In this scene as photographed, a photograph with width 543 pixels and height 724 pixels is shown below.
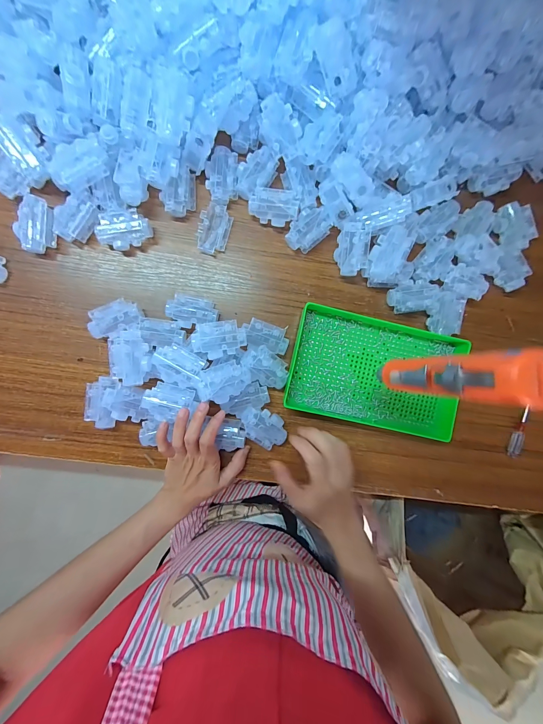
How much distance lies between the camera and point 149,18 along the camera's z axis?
0.32 m

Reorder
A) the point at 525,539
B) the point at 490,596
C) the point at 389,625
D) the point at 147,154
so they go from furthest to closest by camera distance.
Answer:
the point at 490,596 → the point at 525,539 → the point at 147,154 → the point at 389,625

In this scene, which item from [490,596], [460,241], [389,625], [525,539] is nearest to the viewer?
[389,625]

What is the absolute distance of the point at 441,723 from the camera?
0.935 ft

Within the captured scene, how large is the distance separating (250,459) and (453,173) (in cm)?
51.1

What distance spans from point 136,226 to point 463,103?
464 mm

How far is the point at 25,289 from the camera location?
15.37 inches

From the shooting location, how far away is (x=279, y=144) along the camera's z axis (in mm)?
369

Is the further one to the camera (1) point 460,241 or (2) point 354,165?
(1) point 460,241

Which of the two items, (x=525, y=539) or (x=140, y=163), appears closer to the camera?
(x=140, y=163)

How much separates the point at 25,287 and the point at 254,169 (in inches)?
14.05

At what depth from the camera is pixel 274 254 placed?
1.368ft

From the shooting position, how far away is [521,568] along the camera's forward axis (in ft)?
1.83

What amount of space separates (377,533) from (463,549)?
0.61m

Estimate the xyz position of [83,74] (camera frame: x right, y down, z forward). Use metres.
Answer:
(-0.226, -0.346, 0.338)

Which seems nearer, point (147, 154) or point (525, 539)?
point (147, 154)

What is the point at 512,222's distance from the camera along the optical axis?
1.363ft

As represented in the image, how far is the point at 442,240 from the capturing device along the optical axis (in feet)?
1.32

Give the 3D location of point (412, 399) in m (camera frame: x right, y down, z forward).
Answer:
(0.212, 0.057, 0.421)

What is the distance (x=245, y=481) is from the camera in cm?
49.9

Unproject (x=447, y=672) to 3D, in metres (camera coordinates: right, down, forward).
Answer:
(0.266, 0.470, 0.425)

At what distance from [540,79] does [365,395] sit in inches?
19.60

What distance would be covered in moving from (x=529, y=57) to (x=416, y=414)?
50.4 centimetres
